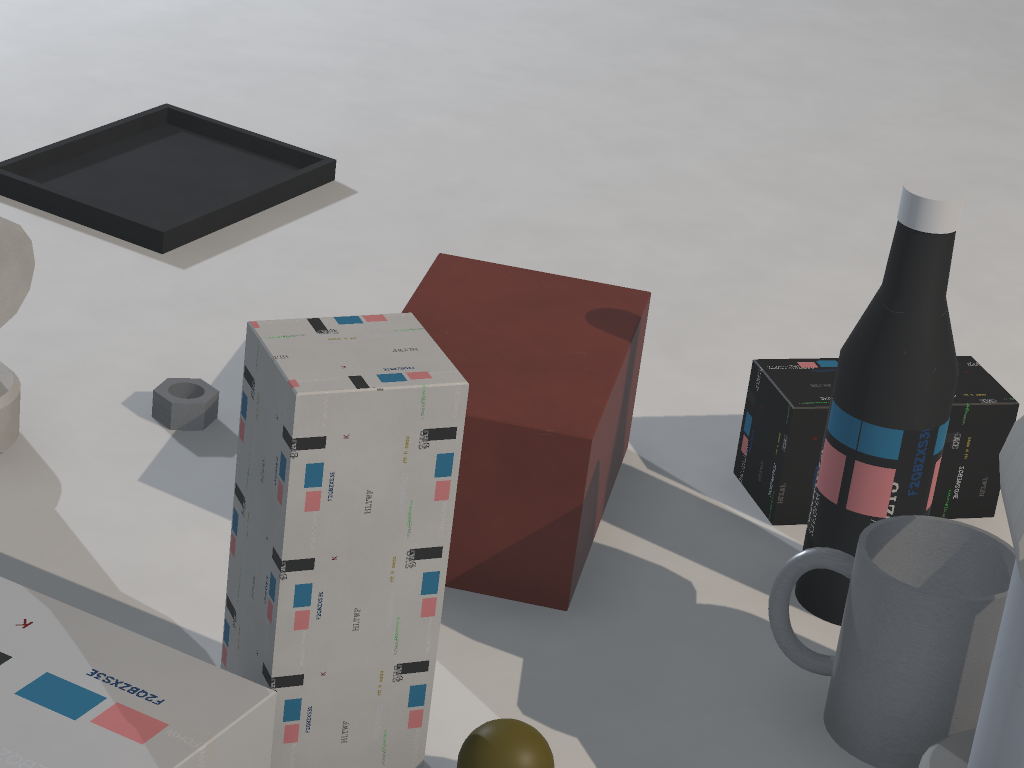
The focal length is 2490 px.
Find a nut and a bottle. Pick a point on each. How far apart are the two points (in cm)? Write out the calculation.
Nut: pixel (185, 404), depth ≈ 138.2 cm
Bottle: pixel (888, 395), depth ≈ 122.0 cm
Gap across the image ≈ 36.6 cm
Depth gap = 138.2 − 122.0 = 16.2 cm
Distance = √(gap across the image² + depth gap²) = √(36.6² + 16.2²) = 40.0 cm
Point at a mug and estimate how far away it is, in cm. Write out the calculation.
Position in the image: (904, 633)
Edge pixels: (851, 754), (906, 515)
Span in the image = √((906 − 851)² + (754 − 515)²) = 245 px
Real span ≈ 11.6 cm
Depth = focal length × real span ÷ span in the image = 2490 × 11.6 ÷ 245 = 117.9 cm
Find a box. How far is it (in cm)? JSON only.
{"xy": [533, 417], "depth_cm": 122.9}
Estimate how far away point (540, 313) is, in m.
1.346
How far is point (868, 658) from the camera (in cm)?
114.7
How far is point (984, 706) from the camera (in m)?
1.081
